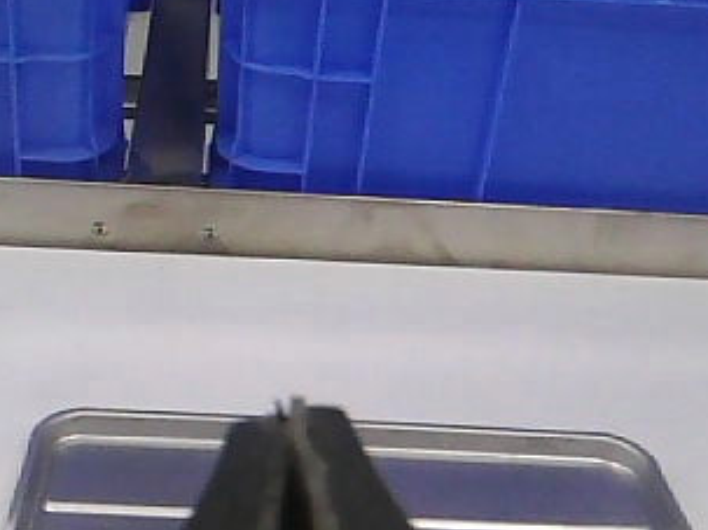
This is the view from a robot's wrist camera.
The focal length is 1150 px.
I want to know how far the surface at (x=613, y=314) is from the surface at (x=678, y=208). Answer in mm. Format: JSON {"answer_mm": 79}
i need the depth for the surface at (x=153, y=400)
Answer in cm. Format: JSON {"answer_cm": 47.5}
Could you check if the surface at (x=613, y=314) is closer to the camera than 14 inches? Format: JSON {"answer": false}
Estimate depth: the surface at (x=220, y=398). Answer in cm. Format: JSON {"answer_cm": 48.2}
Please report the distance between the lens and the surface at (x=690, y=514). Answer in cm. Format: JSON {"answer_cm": 45.1}
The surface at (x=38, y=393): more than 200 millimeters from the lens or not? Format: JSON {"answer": true}
